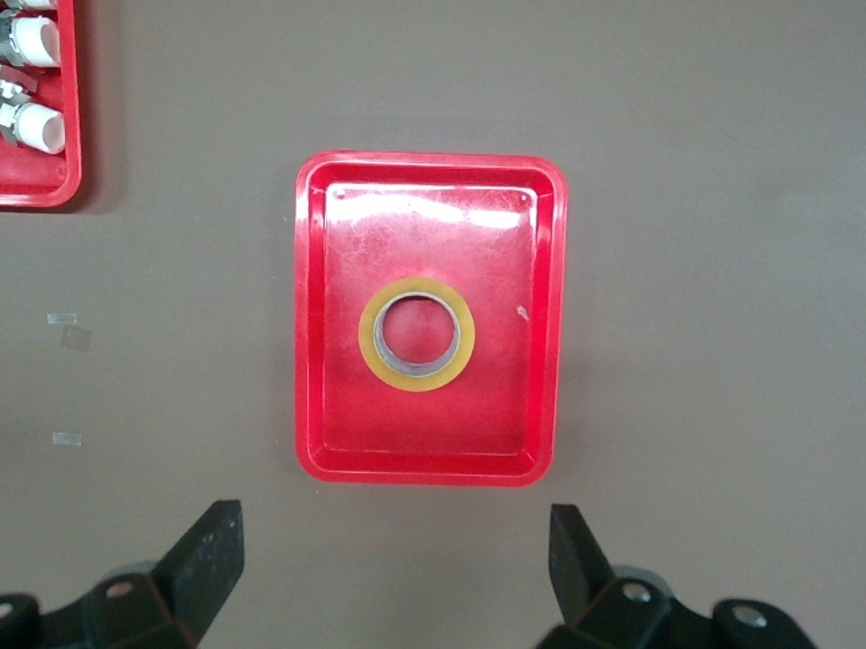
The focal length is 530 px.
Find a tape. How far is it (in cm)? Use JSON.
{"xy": [413, 377], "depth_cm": 50.4}
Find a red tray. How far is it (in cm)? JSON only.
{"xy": [447, 230], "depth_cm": 53.9}
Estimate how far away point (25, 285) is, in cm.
54.6
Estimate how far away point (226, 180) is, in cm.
53.4
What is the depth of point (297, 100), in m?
0.525
